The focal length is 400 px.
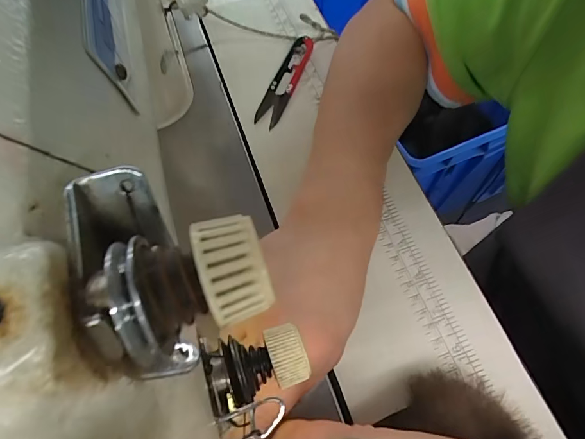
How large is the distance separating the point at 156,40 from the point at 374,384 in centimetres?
27.8

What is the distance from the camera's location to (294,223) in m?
0.241

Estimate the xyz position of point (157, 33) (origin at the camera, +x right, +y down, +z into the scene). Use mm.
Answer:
(-96, -132, 282)

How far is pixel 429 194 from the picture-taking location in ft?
2.882

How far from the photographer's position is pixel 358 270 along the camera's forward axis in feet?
0.773

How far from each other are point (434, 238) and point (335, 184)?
0.316ft

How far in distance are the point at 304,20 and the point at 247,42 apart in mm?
62

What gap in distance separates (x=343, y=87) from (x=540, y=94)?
127 millimetres

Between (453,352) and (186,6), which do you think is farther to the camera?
(186,6)

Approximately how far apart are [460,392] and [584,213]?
12.5 cm

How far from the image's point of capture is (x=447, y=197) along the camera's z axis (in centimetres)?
96.4

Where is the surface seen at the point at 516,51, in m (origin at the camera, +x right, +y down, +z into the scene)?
(0.145, -0.109, 0.257)

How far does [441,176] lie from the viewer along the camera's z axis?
33.10 inches

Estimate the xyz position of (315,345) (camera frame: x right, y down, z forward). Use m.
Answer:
(0.012, 0.062, 0.196)

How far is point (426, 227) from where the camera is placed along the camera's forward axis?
29.6cm

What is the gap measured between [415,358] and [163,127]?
0.272m

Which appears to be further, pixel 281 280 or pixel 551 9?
pixel 551 9

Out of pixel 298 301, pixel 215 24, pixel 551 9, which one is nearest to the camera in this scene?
pixel 298 301

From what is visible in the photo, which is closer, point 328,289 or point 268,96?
point 328,289

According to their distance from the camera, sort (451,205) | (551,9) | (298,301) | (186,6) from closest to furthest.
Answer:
(298,301) < (551,9) < (186,6) < (451,205)

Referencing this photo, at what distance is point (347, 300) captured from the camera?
0.221 meters

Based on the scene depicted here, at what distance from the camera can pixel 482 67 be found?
11.36 inches

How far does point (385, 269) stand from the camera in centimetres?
28.0
